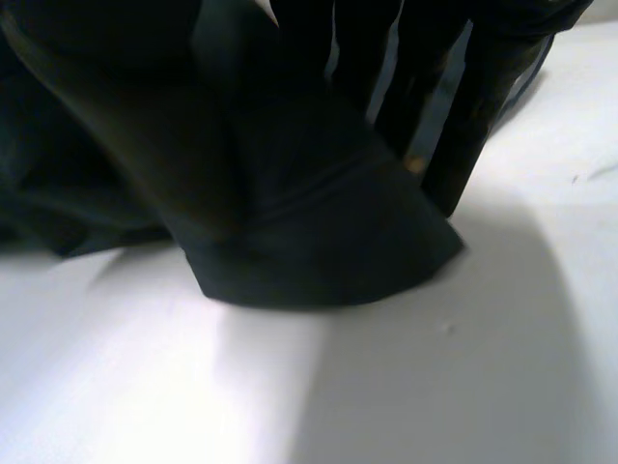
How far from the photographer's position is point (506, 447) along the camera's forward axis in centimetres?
9.3

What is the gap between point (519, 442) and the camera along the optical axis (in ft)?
0.304

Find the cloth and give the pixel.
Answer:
(319, 243)

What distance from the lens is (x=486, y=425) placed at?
9.7cm
